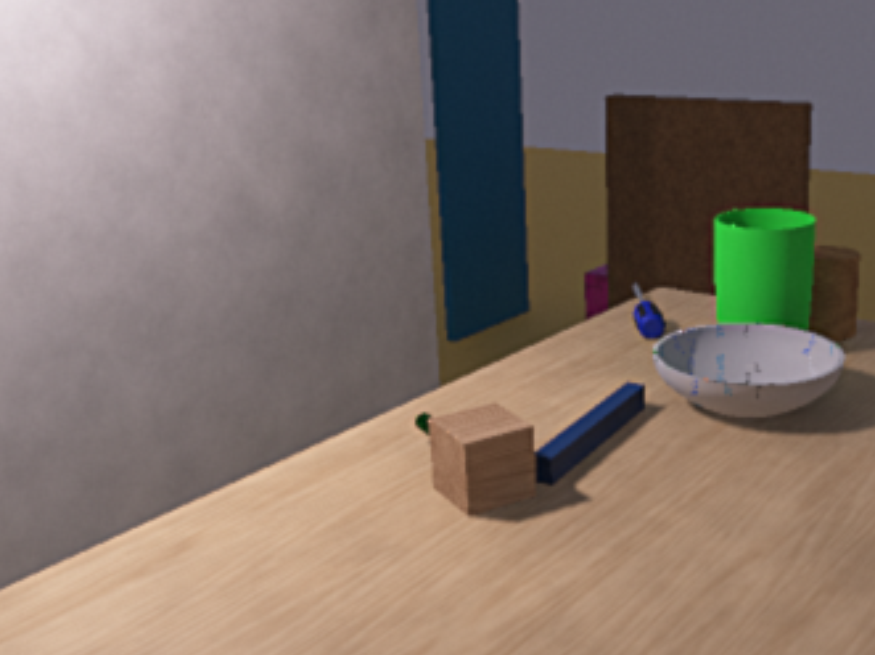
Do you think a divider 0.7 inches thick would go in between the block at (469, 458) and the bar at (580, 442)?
no
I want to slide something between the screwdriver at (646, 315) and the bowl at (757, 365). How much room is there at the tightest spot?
approx. 3.1 inches
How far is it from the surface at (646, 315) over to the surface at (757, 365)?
approx. 4.8 inches
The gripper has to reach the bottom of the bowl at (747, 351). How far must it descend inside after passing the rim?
approx. 1.4 inches
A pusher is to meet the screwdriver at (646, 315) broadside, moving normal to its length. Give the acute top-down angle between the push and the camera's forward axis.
approx. 87 degrees
